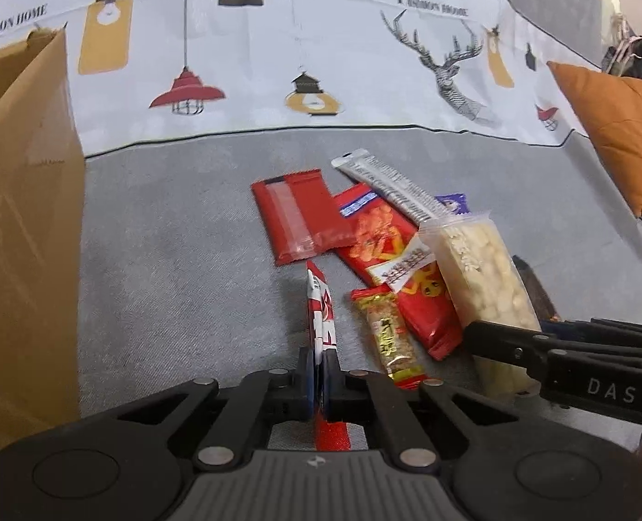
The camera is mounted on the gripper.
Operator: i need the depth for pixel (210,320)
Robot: 18.4 cm
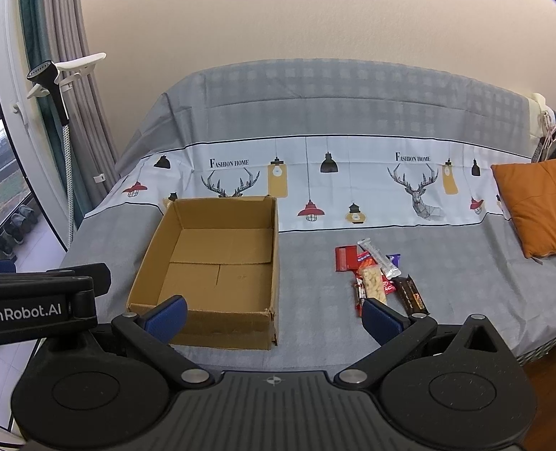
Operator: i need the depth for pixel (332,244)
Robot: 71.5 cm
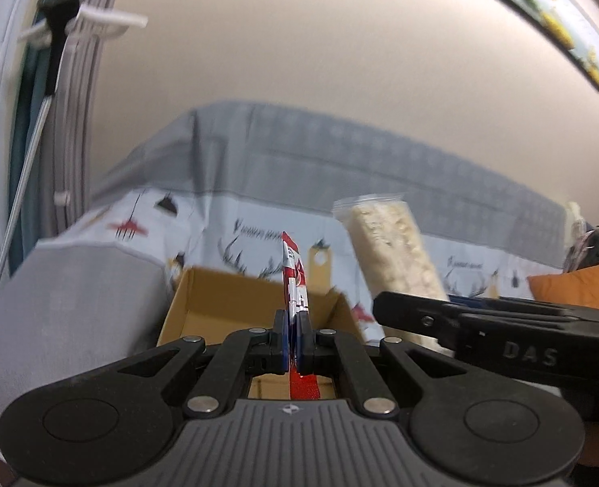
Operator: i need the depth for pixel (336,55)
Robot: 78.1 cm
